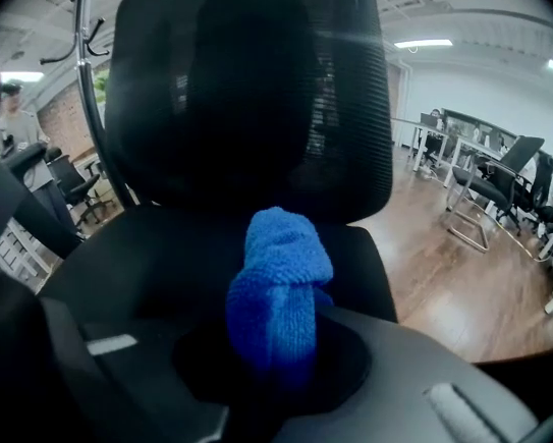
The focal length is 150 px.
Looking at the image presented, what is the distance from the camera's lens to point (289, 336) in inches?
2.36

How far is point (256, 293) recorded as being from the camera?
0.06 meters

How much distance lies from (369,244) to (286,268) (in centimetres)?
16.2

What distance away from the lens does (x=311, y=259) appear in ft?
0.24

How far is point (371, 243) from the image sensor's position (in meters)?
0.18

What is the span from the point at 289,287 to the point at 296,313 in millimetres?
13

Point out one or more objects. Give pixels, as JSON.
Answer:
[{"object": "blue cloth", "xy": [280, 289]}]

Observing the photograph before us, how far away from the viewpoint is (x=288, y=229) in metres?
0.09

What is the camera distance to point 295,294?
0.217 ft

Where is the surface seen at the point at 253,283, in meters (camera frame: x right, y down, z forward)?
(-0.011, 0.028, 0.066)

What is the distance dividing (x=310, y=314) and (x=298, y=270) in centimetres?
2.3

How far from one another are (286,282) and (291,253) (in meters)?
0.02

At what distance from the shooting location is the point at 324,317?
68 mm

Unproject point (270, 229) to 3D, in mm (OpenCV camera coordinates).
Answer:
(-3, 5, 87)

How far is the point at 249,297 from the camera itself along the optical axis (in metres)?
0.07
